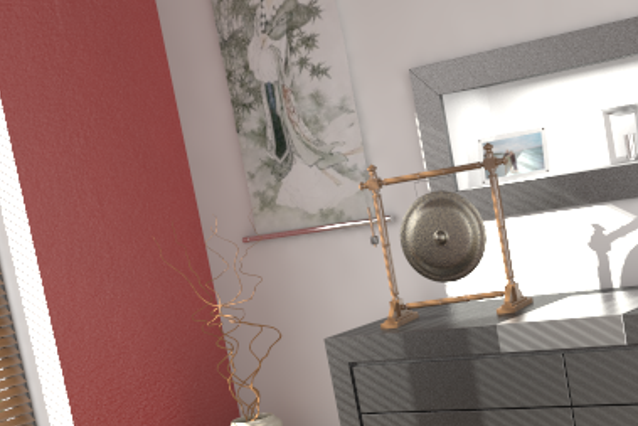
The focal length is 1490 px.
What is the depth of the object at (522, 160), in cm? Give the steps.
Endpoints: (485, 140), (543, 133)
True size ≈ 18.7 cm
Size in the image = √((543 - 485)² + (140 - 133)²) = 58 px
Depth = focal length · true size / size in the image = 1490 · 18.7 / 58 = 480.4 cm
